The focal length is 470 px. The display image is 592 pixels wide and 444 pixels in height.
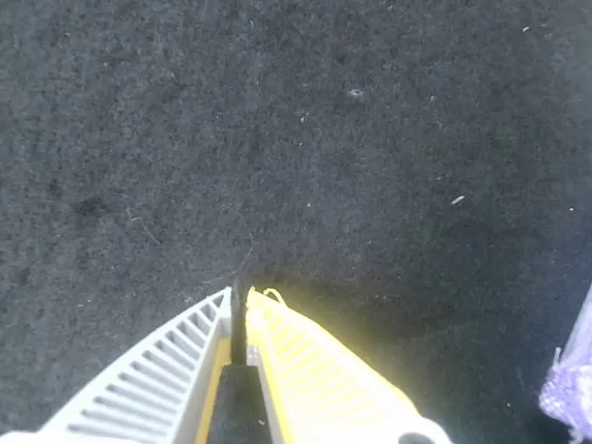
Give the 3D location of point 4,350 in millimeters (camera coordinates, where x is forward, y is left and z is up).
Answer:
(93, 58, -25)

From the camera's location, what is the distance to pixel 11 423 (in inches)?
3.61

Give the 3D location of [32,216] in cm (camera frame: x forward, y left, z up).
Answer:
(9.6, 5.4, 0.1)

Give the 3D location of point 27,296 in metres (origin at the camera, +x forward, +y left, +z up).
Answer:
(0.094, 0.054, -0.015)

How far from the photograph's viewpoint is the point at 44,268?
9.5 cm

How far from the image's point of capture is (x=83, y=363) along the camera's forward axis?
0.09m

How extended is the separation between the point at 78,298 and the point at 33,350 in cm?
1.3

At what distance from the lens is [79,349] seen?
0.310 feet

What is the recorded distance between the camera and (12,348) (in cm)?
9.3

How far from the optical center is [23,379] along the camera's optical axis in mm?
93

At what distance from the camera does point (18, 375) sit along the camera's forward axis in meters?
0.09

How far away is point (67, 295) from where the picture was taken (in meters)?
0.10

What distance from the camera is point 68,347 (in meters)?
0.09
